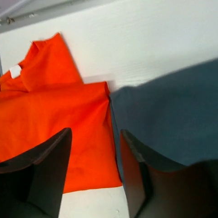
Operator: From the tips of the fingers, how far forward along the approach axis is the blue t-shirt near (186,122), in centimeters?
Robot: 4.7 centimeters from the fingertips.
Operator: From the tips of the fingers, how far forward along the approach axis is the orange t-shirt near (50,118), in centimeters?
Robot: 7.5 centimeters from the fingertips.
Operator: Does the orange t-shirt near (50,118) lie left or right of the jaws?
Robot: From what I can see, left.
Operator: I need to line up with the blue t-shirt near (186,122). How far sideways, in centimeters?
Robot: Just about 10.9 centimeters to the right.
